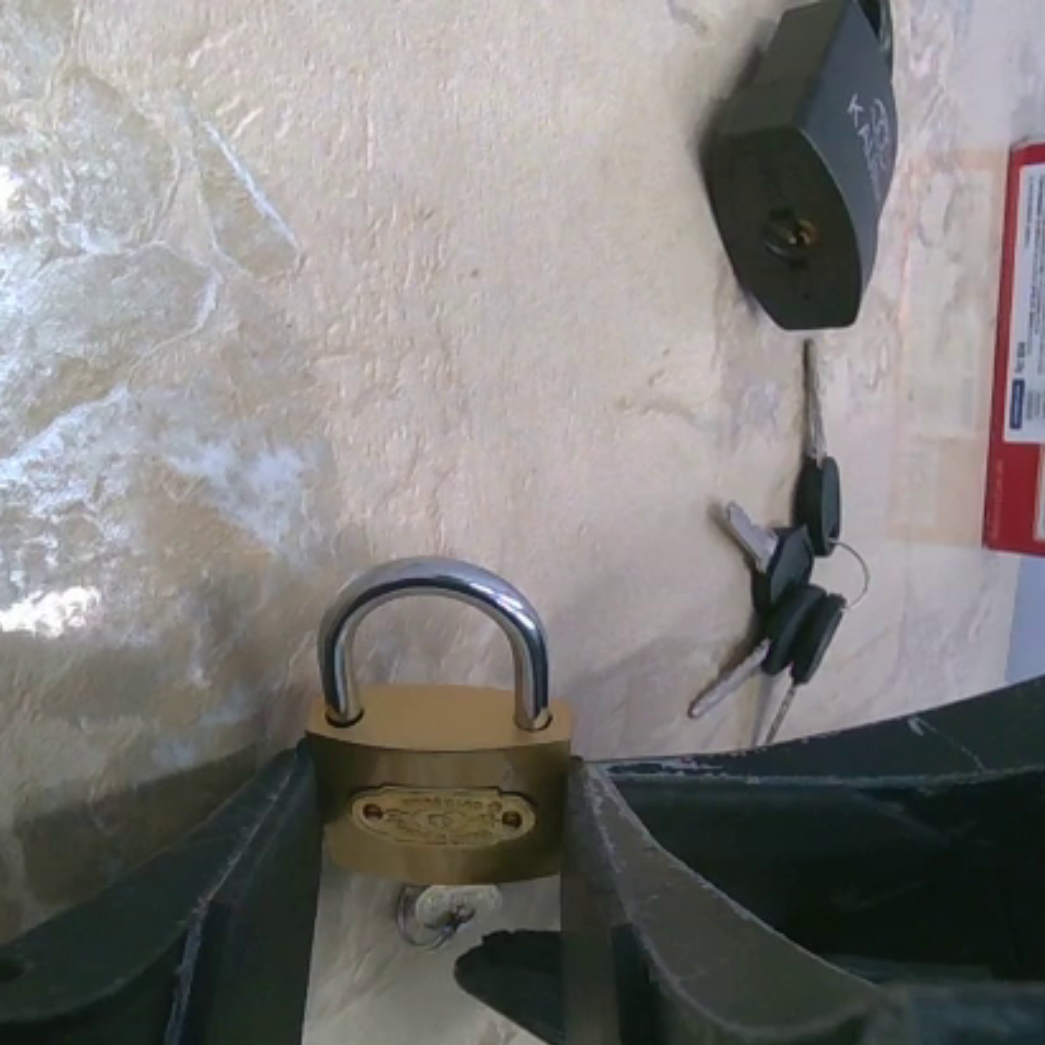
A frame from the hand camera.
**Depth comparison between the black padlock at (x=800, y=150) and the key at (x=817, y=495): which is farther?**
key

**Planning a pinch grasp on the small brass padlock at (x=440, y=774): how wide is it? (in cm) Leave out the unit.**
3.7

